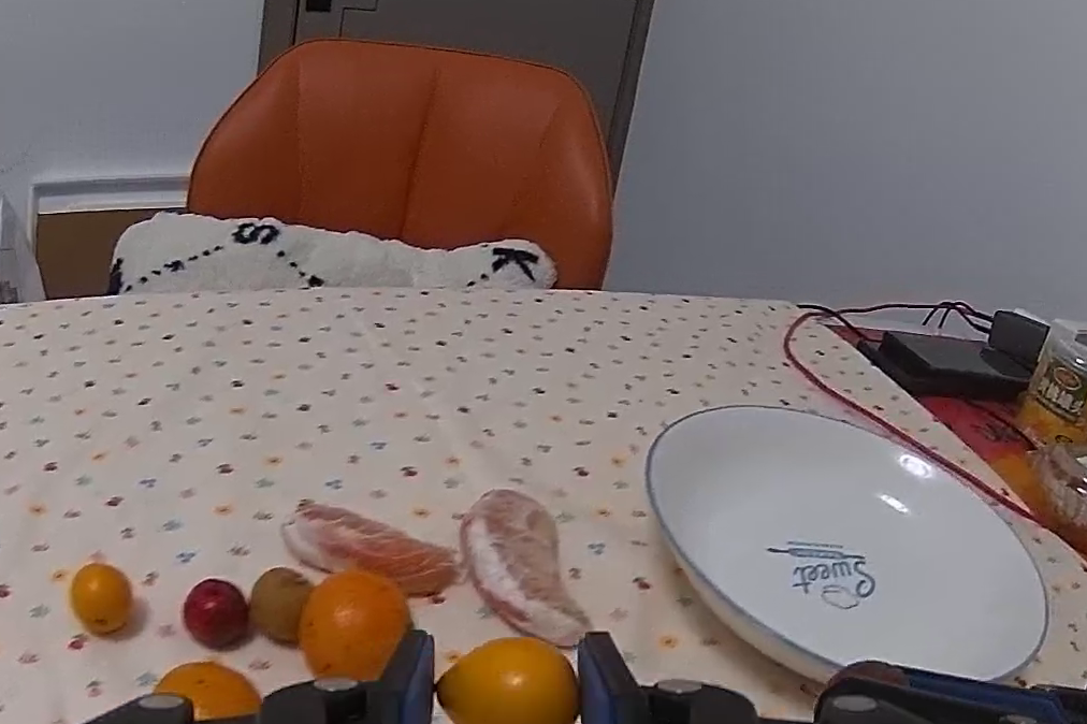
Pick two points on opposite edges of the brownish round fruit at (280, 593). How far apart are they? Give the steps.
True span ~ 2.6 cm
Edge pixels: (268, 637), (288, 569)
Span in the image = sqrt((288 - 268)**2 + (637 - 569)**2) = 71 px
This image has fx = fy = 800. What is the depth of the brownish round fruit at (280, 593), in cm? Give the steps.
Depth = focal length * true span / span in the image = 800 * 2.6 / 71 = 29.3 cm
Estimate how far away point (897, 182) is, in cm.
110.6
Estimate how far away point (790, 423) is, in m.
0.423
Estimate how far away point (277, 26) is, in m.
1.441
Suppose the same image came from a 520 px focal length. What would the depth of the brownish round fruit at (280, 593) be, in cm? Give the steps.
Depth = focal length * true span / span in the image = 520 * 2.6 / 71 = 19.0 cm
